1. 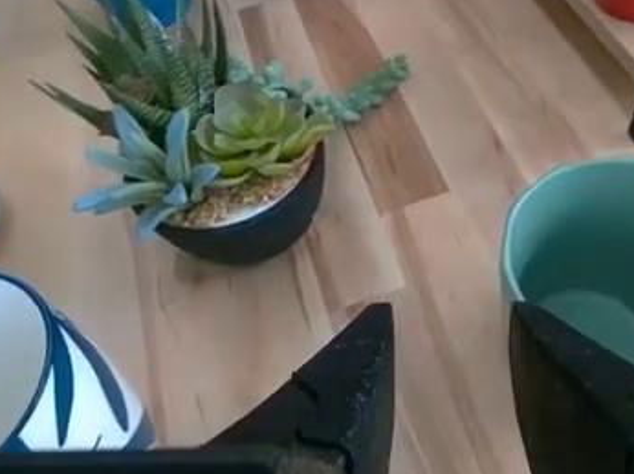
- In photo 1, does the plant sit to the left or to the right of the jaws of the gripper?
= left
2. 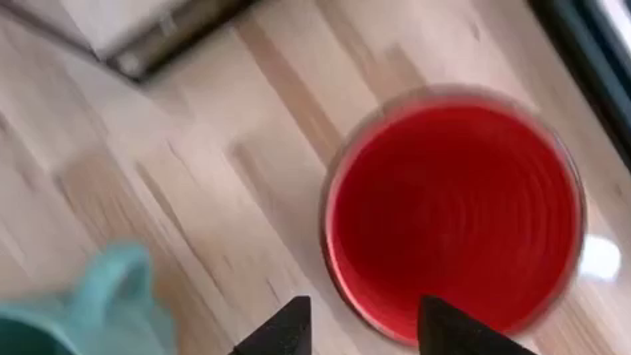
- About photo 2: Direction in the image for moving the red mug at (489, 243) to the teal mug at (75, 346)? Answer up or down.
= down
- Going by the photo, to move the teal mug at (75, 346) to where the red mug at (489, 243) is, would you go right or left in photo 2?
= right
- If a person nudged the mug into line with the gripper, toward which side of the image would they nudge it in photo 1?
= left
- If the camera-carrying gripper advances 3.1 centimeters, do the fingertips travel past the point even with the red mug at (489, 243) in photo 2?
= no
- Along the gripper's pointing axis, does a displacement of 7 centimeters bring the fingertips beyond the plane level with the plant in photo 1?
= no
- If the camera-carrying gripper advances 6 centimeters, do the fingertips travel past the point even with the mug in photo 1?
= no
